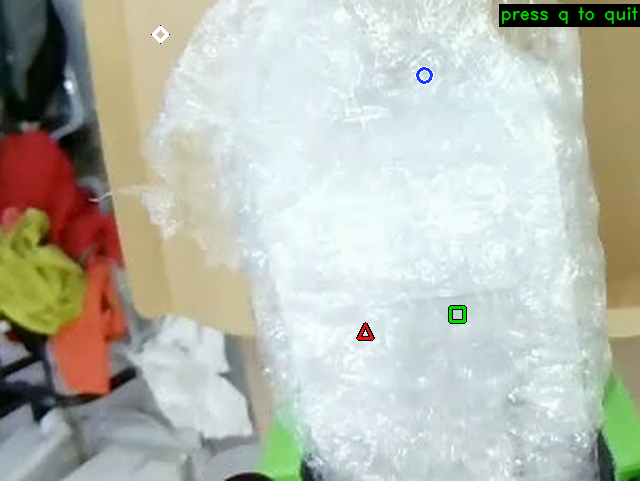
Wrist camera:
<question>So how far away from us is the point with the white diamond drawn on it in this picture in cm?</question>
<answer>approximately 44 cm</answer>
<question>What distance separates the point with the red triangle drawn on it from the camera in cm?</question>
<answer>approximately 12 cm</answer>
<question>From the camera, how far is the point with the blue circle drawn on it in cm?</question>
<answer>approximately 10 cm</answer>
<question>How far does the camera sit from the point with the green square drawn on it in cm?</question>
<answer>approximately 11 cm</answer>
